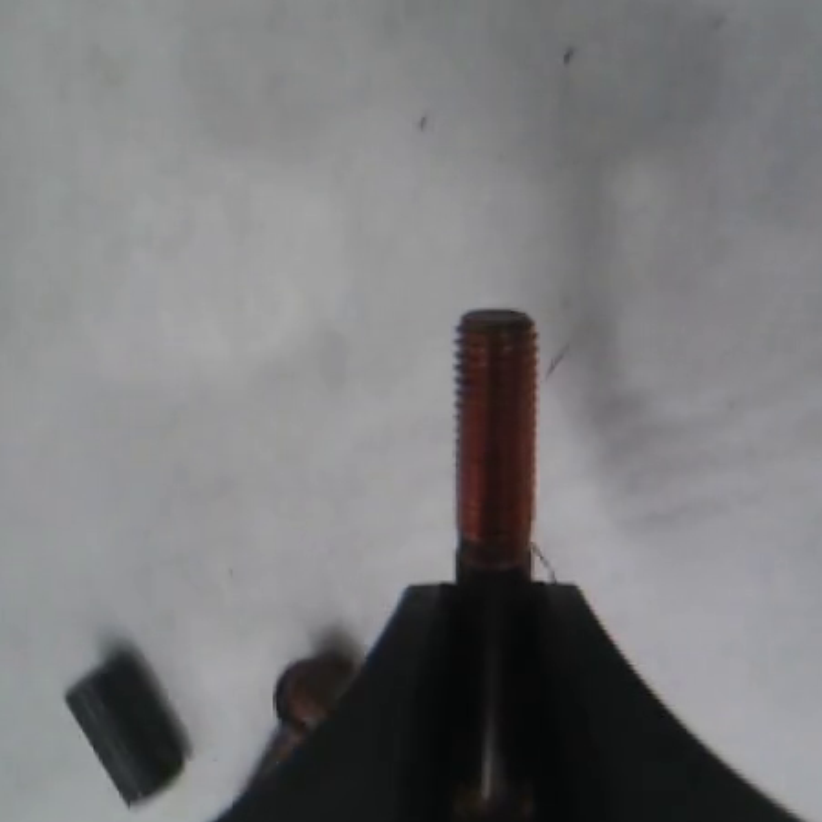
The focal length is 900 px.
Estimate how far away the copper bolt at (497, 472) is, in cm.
10.5
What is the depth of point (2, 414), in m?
0.233
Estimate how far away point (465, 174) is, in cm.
16.3
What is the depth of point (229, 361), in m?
0.198
